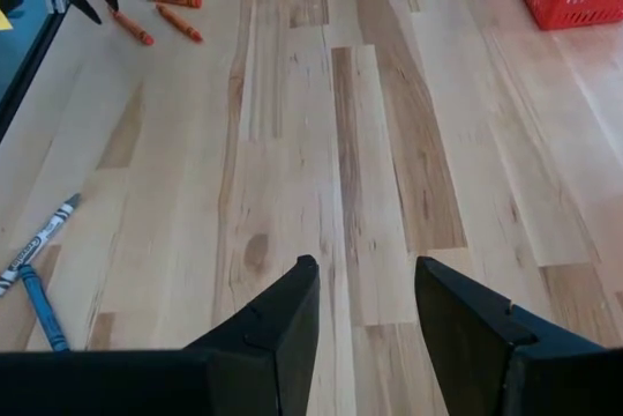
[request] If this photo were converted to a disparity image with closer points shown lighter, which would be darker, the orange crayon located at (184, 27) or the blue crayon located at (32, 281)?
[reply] the orange crayon
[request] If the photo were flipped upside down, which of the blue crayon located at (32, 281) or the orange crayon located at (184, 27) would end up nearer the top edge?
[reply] the blue crayon
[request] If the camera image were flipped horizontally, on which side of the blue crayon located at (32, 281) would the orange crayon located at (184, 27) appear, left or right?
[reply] left
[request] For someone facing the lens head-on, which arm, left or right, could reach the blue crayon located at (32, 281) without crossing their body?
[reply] right
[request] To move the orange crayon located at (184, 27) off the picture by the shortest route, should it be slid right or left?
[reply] left
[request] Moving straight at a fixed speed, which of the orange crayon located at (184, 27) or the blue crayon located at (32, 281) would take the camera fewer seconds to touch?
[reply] the blue crayon
